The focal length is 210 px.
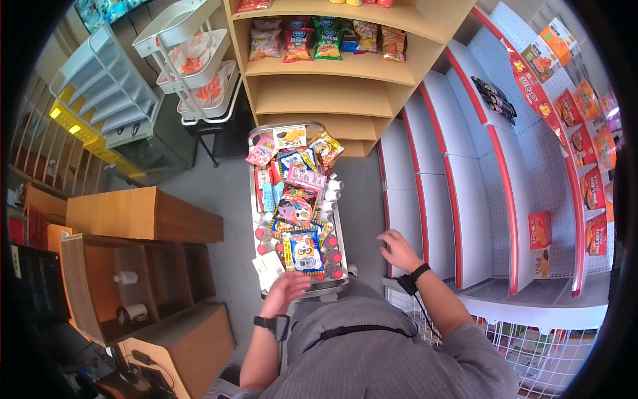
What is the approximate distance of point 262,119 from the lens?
1.35m

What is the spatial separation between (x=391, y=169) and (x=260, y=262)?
118.8 centimetres

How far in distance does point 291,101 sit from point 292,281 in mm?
1027

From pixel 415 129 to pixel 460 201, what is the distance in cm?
63.2

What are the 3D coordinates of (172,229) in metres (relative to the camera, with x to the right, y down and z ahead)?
(-0.733, 0.165, 0.828)

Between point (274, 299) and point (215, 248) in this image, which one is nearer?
point (274, 299)

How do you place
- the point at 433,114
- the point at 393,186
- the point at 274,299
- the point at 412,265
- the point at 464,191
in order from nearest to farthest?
the point at 274,299 → the point at 412,265 → the point at 464,191 → the point at 433,114 → the point at 393,186

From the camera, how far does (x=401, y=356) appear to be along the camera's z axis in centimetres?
23.3

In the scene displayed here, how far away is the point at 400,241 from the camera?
584mm

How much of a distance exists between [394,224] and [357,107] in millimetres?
846

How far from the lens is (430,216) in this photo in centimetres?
106.7

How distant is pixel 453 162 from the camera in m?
0.88

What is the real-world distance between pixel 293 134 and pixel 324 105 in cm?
47.0

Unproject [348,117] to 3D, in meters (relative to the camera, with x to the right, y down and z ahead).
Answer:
(0.212, -0.545, 1.330)

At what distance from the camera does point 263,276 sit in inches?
25.97

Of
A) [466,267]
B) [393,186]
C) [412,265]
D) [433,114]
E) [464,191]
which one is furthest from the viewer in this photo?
[393,186]

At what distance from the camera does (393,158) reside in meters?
1.46

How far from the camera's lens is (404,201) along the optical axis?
4.260 feet

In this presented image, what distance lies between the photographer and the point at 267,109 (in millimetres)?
1096

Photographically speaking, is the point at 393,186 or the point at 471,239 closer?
the point at 471,239

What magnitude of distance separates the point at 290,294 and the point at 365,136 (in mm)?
1249

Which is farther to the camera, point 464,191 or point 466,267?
point 464,191

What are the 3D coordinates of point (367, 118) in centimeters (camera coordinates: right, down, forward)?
(36.6, -57.2, 140.1)
